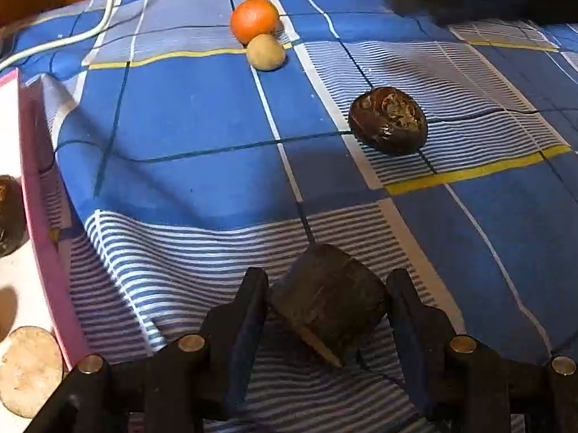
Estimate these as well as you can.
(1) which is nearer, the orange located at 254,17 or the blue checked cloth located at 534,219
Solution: the blue checked cloth
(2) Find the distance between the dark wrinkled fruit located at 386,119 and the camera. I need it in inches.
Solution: 7.1 in
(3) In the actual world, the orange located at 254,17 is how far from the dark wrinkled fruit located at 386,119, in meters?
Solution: 0.136 m
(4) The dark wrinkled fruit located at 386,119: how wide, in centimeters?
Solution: 4.5 cm
